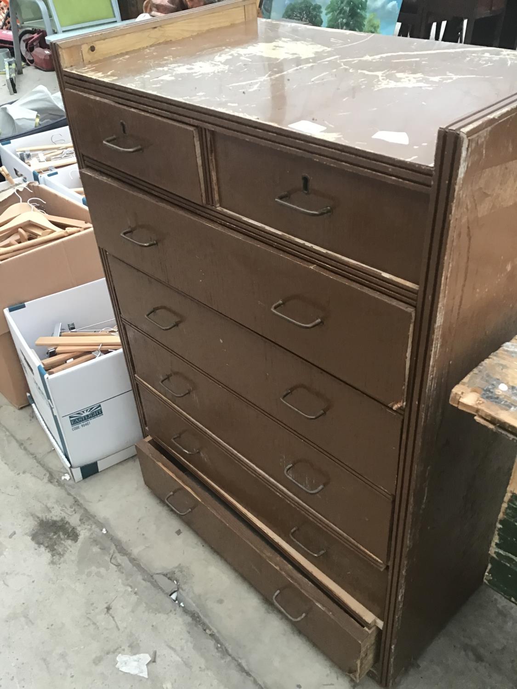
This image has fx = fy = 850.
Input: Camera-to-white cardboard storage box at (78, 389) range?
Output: 1.9 m
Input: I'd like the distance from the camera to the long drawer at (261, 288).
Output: 1.4 m
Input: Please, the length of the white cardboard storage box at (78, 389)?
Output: 0.4 m
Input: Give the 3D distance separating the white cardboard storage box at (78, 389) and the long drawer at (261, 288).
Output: 0.7 m
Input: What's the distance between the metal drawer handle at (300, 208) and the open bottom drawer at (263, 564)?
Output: 0.8 m
